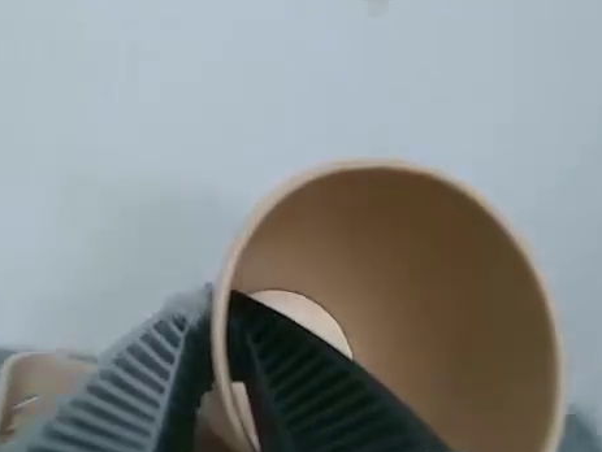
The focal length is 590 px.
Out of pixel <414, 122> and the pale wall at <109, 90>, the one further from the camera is pixel <414, 122>.
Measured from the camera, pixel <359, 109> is 427 mm away.
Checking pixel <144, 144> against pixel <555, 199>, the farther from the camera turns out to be pixel <555, 199>.
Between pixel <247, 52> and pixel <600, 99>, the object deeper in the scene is pixel <600, 99>.
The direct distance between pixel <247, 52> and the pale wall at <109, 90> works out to 91 mm.
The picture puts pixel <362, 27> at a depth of 392 mm.
